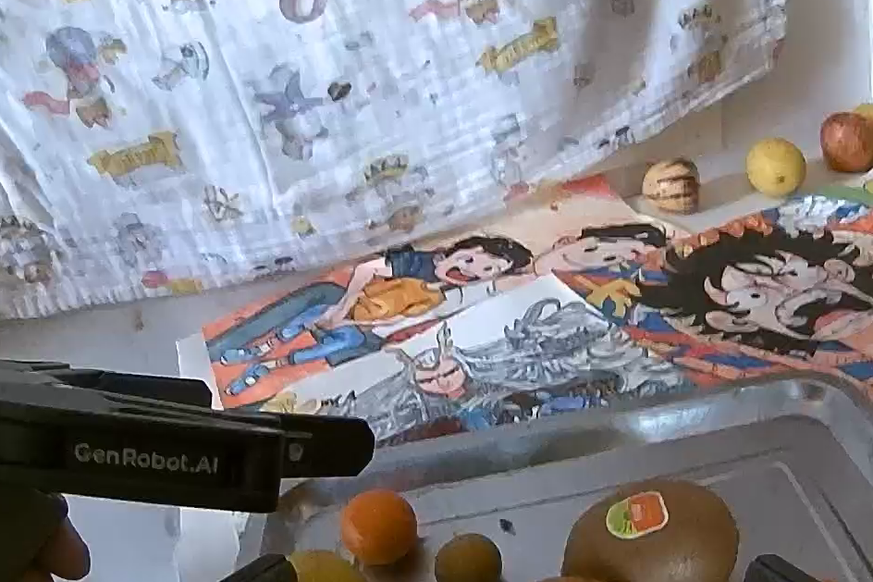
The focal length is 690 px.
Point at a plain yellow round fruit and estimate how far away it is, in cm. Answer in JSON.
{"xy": [777, 164], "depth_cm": 56.7}
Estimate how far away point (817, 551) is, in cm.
26.1
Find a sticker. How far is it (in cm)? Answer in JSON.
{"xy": [638, 514], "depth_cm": 23.4}
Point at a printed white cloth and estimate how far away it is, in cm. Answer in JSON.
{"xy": [176, 26], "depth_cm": 41.1}
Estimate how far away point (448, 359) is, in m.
0.441
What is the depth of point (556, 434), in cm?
33.8
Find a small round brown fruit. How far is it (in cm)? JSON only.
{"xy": [468, 564], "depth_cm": 27.0}
